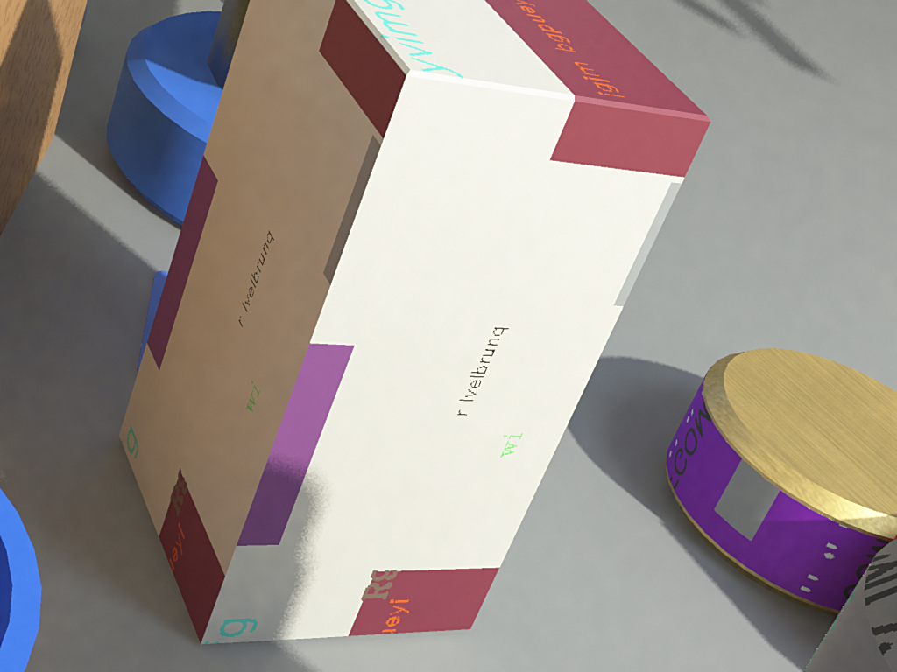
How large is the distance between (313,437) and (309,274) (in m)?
0.034

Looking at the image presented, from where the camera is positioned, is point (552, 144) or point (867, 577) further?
point (552, 144)

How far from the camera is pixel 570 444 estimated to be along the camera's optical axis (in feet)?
1.483

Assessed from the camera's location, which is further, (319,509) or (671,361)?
(671,361)

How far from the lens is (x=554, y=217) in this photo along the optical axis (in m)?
0.301

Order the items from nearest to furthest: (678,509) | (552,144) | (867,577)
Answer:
1. (867,577)
2. (552,144)
3. (678,509)

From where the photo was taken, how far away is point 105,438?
1.251 ft

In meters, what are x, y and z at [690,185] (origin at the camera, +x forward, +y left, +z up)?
(0.653, -0.100, 0.062)

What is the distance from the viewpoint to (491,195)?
29.2cm

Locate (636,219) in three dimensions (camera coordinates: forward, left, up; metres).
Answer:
(0.310, -0.037, 0.023)

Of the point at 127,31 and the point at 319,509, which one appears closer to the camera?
the point at 319,509

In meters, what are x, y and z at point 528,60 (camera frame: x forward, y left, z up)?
(0.294, -0.015, 0.051)

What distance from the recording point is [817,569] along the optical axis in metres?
0.413

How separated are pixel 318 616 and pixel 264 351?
0.066 metres

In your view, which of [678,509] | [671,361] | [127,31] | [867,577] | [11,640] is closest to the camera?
[11,640]

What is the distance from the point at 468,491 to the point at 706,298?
9.77 inches

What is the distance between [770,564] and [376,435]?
0.147 m

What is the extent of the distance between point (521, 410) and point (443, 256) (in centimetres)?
4.8

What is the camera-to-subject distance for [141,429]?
370 millimetres

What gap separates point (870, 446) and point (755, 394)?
0.034 meters

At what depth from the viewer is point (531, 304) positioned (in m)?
0.313

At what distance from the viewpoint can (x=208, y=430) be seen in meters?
0.335

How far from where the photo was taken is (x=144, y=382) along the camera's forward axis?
1.213 ft
